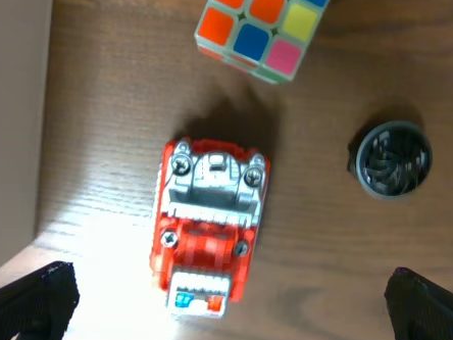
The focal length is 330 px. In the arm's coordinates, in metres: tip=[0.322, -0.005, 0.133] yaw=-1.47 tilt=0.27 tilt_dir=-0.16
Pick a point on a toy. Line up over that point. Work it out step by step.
Toy: at (213, 176)
Where the gripper would land: (217, 209)
Error right in the picture: about -0.002 m
Error up in the picture: about 0.018 m
Picture right, in the arm's axes = (cos(yaw), sin(yaw)) = (cos(-1.47), sin(-1.47)) = (0.101, -0.995)
Picture up, in the arm's axes = (-sin(yaw), cos(yaw)) = (0.995, 0.101)
Move = error right * picture right + error up * picture up = -0.002 * (0.101, -0.995) + 0.018 * (0.995, 0.101) = (0.018, 0.004) m
Goal = tip + move = (0.322, -0.005) + (0.018, 0.004) = (0.340, -0.001) m
Length of the move = sqrt(0.018^2 + 0.004^2) = 0.018 m
Lined up already (within 0.02 m)? 0.018 < 0.02, so yes
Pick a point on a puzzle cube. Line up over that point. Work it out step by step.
Puzzle cube: at (258, 21)
Where the gripper would land: (217, 209)
Error right in the picture: about 0.021 m
Error up in the picture: about 0.095 m
Picture right, in the arm's axes = (cos(yaw), sin(yaw)) = (cos(-1.47), sin(-1.47)) = (0.101, -0.995)
Picture up, in the arm's axes = (-sin(yaw), cos(yaw)) = (0.995, 0.101)
Move = error right * picture right + error up * picture up = 0.021 * (0.101, -0.995) + 0.095 * (0.995, 0.101) = (0.097, -0.011) m
Goal = tip + move = (0.322, -0.005) + (0.097, -0.011) = (0.419, -0.016) m
Length of the move = sqrt(0.097^2 + (-0.011)^2) = 0.098 m
Lined up already (within 0.02 m)? 0.098 >= 0.02, so no
